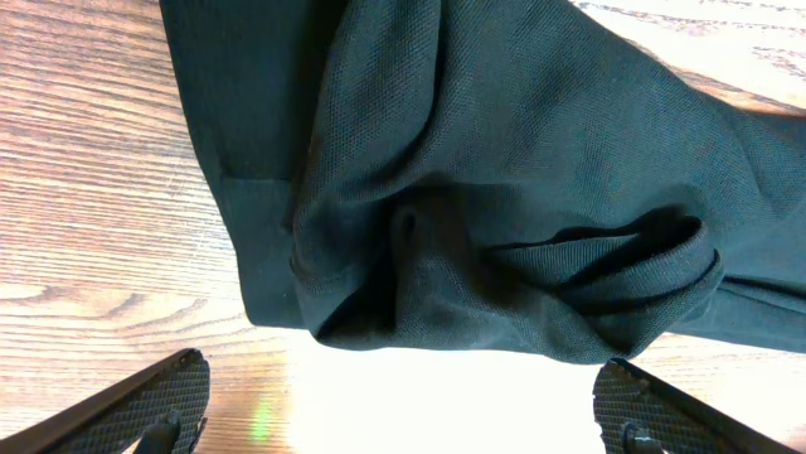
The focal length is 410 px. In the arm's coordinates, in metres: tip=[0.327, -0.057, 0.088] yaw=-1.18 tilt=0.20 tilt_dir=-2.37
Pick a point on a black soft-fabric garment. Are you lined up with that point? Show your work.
Black soft-fabric garment: at (505, 216)
Where the gripper would land: (385, 170)
Gap right in the image ≈ 0.049 m
Gap up in the image ≈ -0.013 m
Image right, in the arm's axes = (cos(yaw), sin(yaw)) = (cos(-1.18), sin(-1.18)) = (0.381, -0.925)
Image up, in the arm's axes = (-sin(yaw), cos(yaw)) = (0.925, 0.381)
Move = gap right × image right + gap up × image up = 0.049 × (0.381, -0.925) + (-0.013) × (0.925, 0.381) = (0.007, -0.050) m
Goal = tip + move = (0.327, -0.057) + (0.007, -0.050) = (0.334, -0.107) m
Distance to move = √(0.007² + (-0.050)²) = 0.050 m
Lined up (within 0.02 m)? 0.050 ≥ 0.02, so no
